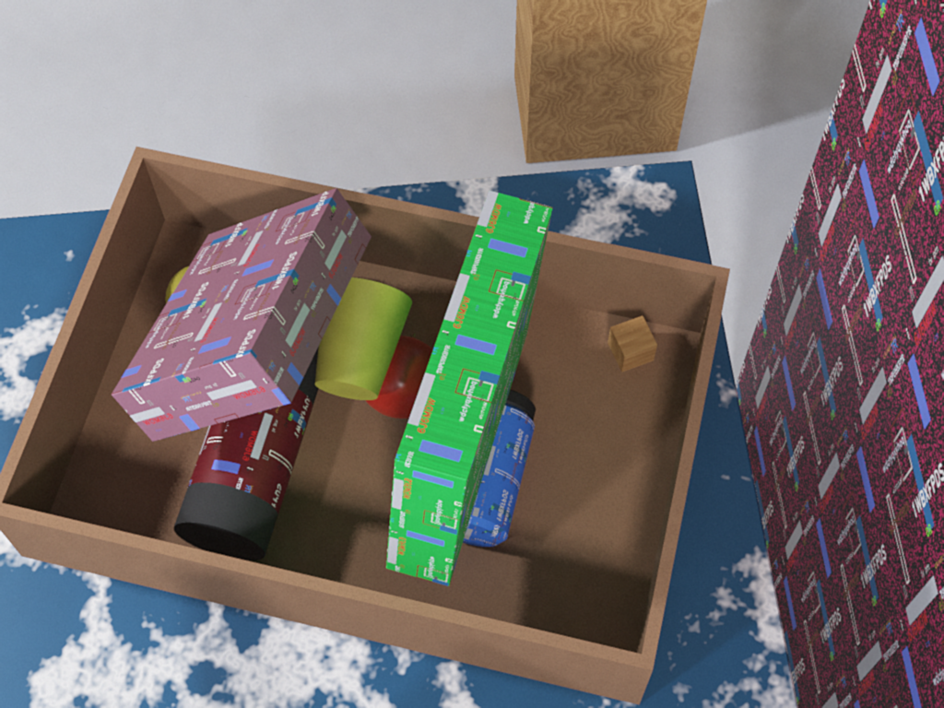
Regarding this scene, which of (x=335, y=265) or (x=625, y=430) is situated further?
(x=625, y=430)

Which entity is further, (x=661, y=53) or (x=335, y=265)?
(x=661, y=53)

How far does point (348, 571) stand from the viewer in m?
1.43

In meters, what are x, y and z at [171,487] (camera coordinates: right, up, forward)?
(-0.292, -0.130, 1.469)

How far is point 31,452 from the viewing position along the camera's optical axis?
1381 mm

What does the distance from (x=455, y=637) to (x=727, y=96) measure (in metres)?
1.42

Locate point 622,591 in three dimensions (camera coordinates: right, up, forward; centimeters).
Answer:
(14.2, -22.3, 142.0)

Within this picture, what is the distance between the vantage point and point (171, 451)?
1486 mm

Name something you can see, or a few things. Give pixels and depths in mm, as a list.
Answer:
- box (466,389): 1205 mm

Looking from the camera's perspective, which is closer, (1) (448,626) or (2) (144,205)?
(1) (448,626)

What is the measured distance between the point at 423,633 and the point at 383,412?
23.3 cm

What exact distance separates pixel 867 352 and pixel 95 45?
1529mm

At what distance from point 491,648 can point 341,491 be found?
0.774 feet

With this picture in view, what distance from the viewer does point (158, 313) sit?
155.5 cm

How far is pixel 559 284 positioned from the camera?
1524 mm

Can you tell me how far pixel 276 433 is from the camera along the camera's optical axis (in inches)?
55.46

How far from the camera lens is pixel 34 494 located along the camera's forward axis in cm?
141.0

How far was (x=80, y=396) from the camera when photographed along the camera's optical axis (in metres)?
1.47
